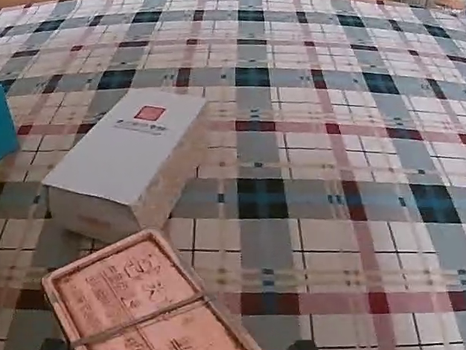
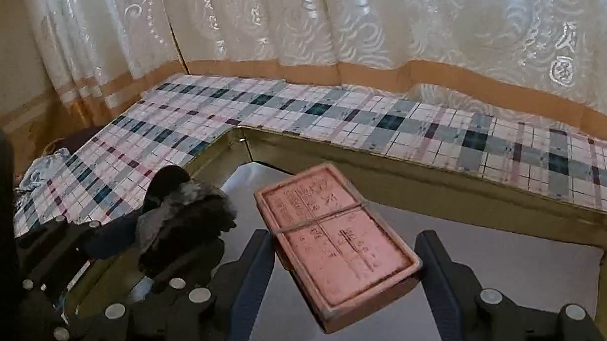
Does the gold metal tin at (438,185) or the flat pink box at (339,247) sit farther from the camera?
the gold metal tin
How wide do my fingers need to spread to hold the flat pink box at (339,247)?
roughly 4.1cm
